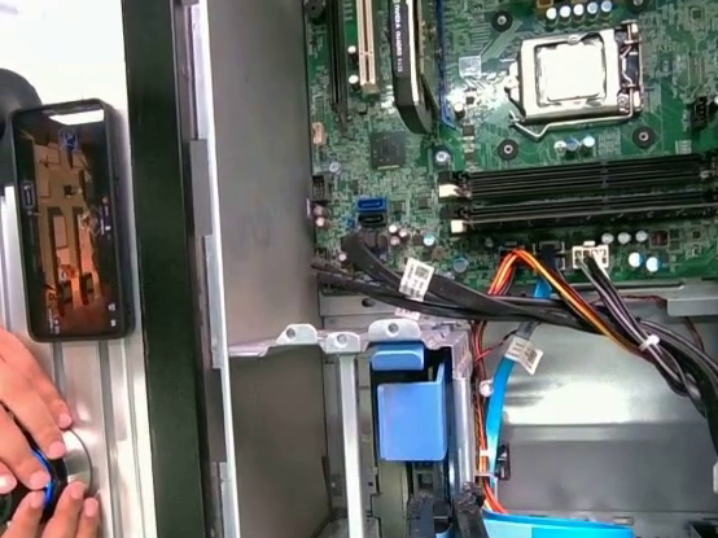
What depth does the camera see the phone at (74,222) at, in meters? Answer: 0.356 meters
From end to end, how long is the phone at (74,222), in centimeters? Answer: 16.4 centimeters
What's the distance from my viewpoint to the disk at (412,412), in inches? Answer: 6.7 inches
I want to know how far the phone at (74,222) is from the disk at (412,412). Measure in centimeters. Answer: 31.7 centimeters
